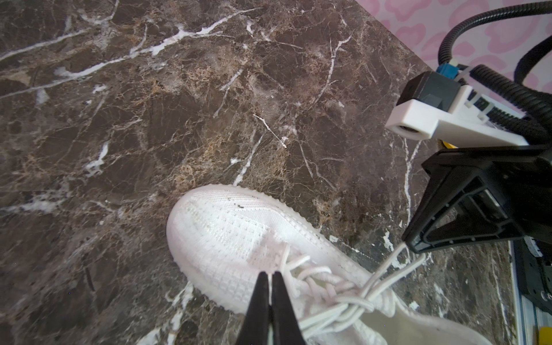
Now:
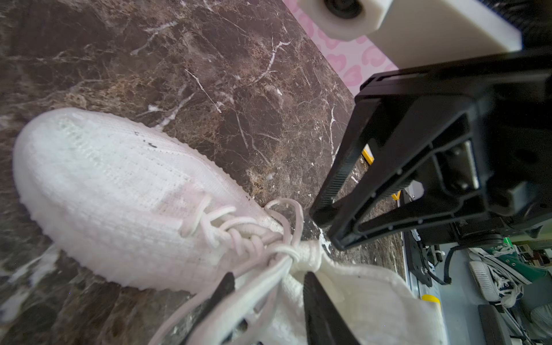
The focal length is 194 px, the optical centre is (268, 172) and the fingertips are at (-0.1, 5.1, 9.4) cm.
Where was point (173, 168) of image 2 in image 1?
[257, 222]
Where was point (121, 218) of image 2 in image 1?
[231, 276]
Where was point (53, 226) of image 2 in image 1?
[192, 277]
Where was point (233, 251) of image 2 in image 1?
[313, 299]
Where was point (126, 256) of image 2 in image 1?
[236, 297]
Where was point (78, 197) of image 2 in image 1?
[205, 262]
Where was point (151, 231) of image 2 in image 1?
[251, 284]
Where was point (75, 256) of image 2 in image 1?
[205, 294]
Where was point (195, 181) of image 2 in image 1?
[275, 232]
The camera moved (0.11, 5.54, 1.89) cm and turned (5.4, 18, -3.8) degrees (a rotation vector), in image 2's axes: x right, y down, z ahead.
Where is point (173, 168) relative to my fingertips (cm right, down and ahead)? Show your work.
In image 1: (257, 222)
Lens distortion: small
With the camera's turn undone = (257, 222) rotated by (-5.4, -18, 3.8) degrees = (187, 244)
Shift in y = 244 - 168 = 76 px
Pixels from centre = 244 - 172 = 72 px
Depth = (focal length * move down - pixels from centre * move ahead) / shift = (194 * 5.54 - 72 * 1.89) / 76 = (1074.76 - 136.08) / 76 = 938.68 / 76 = 12.4 cm
Right of the camera = (x - centre x) * depth / focal length = (173 - 268) * 12.4 / 194 = -6.1 cm
Down from the camera = (y - centre y) * depth / focal length = (168 - 172) * 12.4 / 194 = -0.3 cm
Offset = (right, down, depth) - fingertips = (-6.1, -0.3, 12.4) - (-0.1, 5.1, 9.4) = (-6.0, -5.4, 3.0) cm
If I closed now, would that point be between the fingertips? no
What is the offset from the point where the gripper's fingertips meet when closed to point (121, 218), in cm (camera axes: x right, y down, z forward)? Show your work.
In image 1: (231, 276)
Lens distortion: small, but non-square pixels can throw off triangulation
Depth by eye: about 9.7 cm
Right of the camera = (x - centre x) * depth / focal length = (121 - 268) * 9.7 / 194 = -7.3 cm
Down from the camera = (y - centre y) * depth / focal length = (218 - 172) * 9.7 / 194 = 2.3 cm
Offset = (right, down, depth) - fingertips = (-7.3, 2.3, 9.7) - (-0.1, 5.1, 9.4) = (-7.2, -2.8, 0.3) cm
If I closed now, would that point be between the fingertips? no
